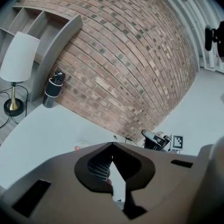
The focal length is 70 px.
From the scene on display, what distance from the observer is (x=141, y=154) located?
65 mm

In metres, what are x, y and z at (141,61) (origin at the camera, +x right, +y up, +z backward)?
(0.240, 0.403, -0.423)

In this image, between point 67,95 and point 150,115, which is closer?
point 67,95

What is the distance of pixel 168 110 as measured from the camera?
31.50 inches

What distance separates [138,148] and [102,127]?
2.074 ft

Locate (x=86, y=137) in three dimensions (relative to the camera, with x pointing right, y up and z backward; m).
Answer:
(-0.187, -0.188, -0.459)

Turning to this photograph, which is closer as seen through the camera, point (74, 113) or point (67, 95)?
point (67, 95)

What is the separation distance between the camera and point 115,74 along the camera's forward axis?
0.450 m

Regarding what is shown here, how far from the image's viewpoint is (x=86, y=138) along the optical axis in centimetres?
45.0

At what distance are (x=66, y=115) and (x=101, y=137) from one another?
34.5 centimetres

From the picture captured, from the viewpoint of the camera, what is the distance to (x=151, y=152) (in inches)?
2.60

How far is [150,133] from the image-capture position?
10.55 inches

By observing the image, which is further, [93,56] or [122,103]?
[122,103]

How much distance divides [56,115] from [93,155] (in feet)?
1.586

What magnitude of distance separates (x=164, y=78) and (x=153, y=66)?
194mm

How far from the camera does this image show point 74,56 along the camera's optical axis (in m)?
0.330

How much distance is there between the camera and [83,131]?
1.559 feet
